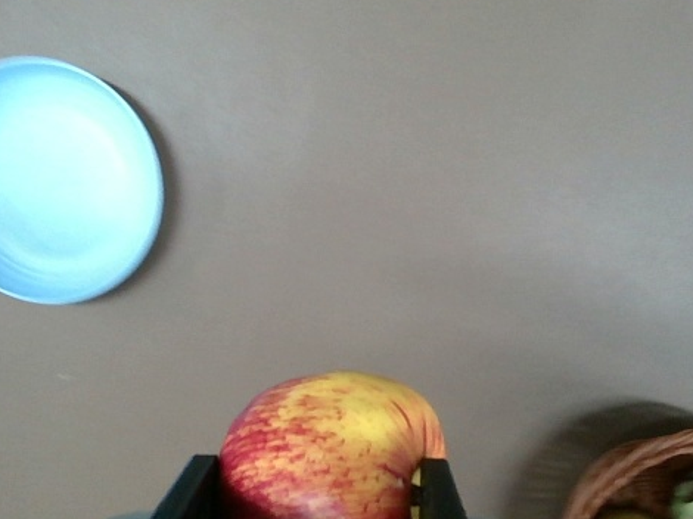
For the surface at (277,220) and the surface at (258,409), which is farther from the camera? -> The surface at (277,220)
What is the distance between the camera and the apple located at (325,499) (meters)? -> About 0.130 m
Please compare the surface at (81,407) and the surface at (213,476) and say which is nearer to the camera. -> The surface at (213,476)
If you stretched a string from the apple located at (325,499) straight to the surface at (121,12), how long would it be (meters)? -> About 0.471 m
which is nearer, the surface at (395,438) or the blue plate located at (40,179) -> The surface at (395,438)
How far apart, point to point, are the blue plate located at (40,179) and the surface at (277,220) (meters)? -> About 0.204 m
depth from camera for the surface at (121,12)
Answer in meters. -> About 0.481 m
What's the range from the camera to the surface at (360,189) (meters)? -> About 0.494 m
